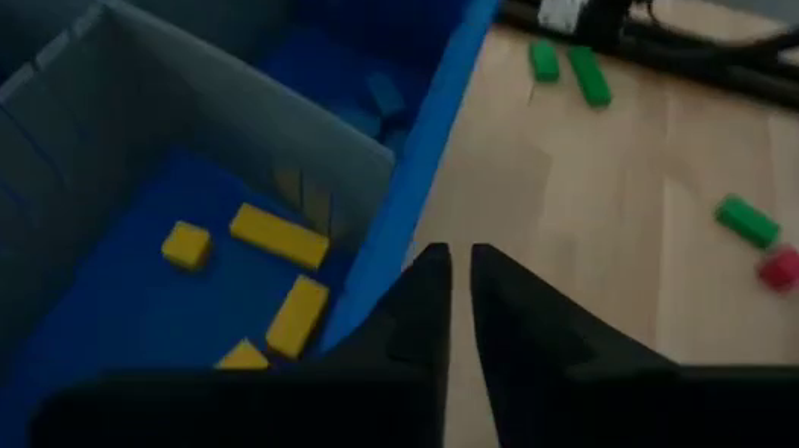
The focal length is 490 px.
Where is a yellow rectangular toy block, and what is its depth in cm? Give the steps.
Pixel: (186, 249)
Opposite edges: (169, 237), (208, 256)
Size in the image = √((208 − 169)² + (256 − 237)²) = 43 px
True size ≈ 3.6 cm
Distance = focal length × true size ÷ size in the image = 490 × 3.6 ÷ 43 = 41.0 cm
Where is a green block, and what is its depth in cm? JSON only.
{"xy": [738, 214], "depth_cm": 52.8}
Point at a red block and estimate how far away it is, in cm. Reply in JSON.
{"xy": [783, 272], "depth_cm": 48.4}
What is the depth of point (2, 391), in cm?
36.5
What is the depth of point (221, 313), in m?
0.418
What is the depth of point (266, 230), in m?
0.455
